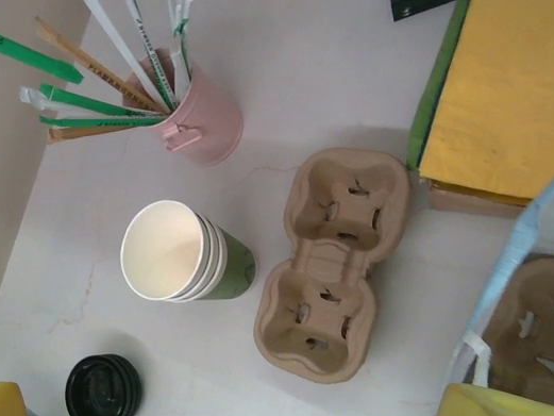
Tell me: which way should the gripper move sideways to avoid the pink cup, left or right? right
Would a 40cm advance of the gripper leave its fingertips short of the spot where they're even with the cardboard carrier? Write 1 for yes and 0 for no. 0
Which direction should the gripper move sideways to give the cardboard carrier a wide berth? left
